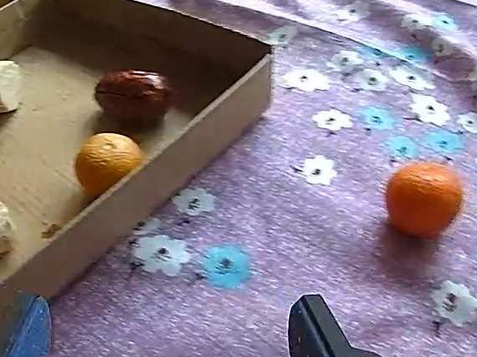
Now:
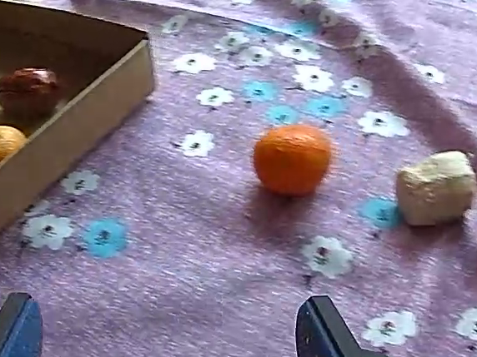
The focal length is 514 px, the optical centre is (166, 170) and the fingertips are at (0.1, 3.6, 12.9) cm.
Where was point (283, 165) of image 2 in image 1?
[421, 206]
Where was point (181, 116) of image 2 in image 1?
[298, 138]
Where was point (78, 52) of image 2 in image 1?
[181, 55]
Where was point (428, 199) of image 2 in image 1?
out of view
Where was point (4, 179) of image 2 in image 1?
[124, 195]
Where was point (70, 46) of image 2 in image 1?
[171, 47]
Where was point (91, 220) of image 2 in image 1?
[209, 245]
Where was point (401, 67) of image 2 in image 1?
out of view
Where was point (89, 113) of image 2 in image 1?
[212, 128]
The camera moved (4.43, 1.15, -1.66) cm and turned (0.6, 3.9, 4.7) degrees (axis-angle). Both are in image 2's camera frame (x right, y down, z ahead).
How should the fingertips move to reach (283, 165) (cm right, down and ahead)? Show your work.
Match in image 1: (421, 206)
Lens distortion: too large to triangulate
Depth ≈ 22.5 cm
Right of the camera = (x - centre x) · depth / focal length = (283 - 166) · 22.5 / 514 = 5.1 cm
Down from the camera = (y - centre y) · depth / focal length = (165 - 170) · 22.5 / 514 = -0.2 cm
From the fingertips = (right, down, depth) - fingertips = (5.1, -0.2, 22.5) - (0.1, 3.6, 12.9) = (5.0, -3.8, 9.6) cm
Would closing now pinch that exact spot? no
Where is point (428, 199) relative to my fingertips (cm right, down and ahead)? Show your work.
Match in image 1: out of view, so can't triangulate
Depth ≈ 19.8 cm
Right of the camera ≈ 11.2 cm
Down from the camera ≈ 1.2 cm
From the fingertips = (right, down, depth) - fingertips = (11.2, 1.2, 19.8) - (0.1, 3.6, 12.9) = (11.1, -2.4, 6.9) cm
Would closing now pinch that exact spot? no
